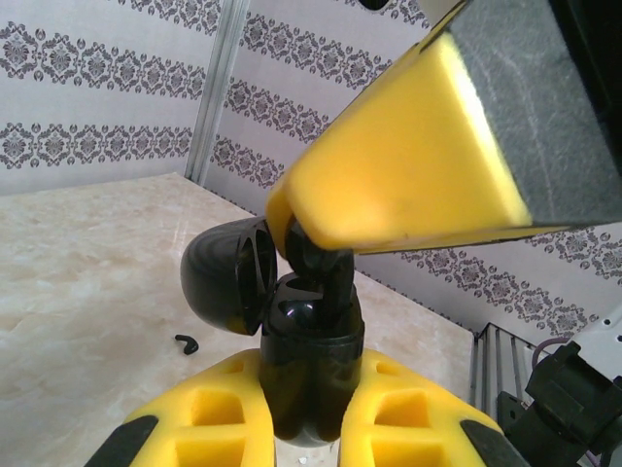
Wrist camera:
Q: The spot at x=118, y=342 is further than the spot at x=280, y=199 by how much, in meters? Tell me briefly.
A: Estimated 0.318 metres.
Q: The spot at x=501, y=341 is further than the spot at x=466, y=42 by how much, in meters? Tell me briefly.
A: Estimated 0.624 metres.
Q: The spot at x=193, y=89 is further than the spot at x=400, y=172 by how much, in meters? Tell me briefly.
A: Estimated 0.758 metres.
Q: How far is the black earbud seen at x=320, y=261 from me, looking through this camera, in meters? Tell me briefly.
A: I'd say 0.075 metres.
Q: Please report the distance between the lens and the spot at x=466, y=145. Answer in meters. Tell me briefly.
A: Approximately 0.062 metres.
